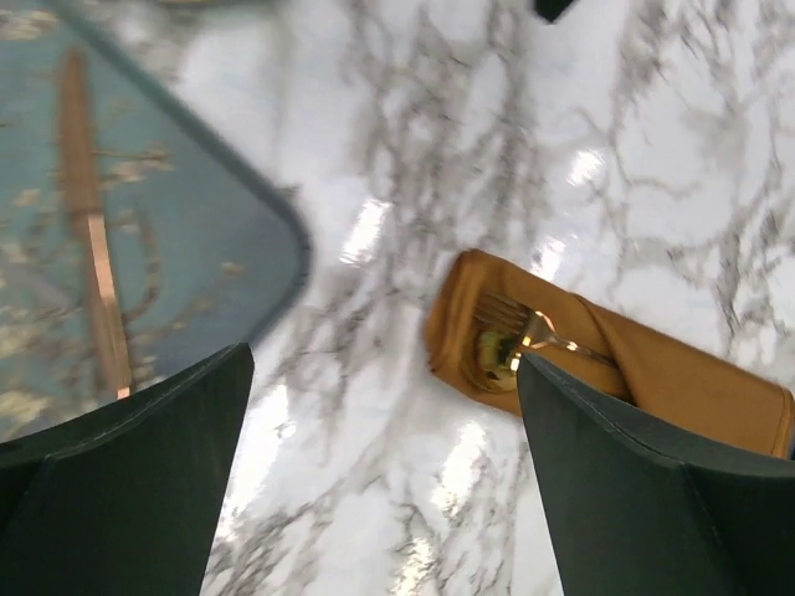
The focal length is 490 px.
How far is the fingertip position from the fork at column 531, row 329? Tell me briefly.

Estimated at 18.1 cm.

Ignoring left-right and up-down, how far ahead of the fingers along the approach axis is the mint-green plate at column 211, row 247? Tell me briefly.

Estimated 13.6 cm.

How far away along the pointing direction is the slim copper-gold utensil at column 76, row 135 from the gripper fingertips? Tell me briefly.

18.4 cm forward.

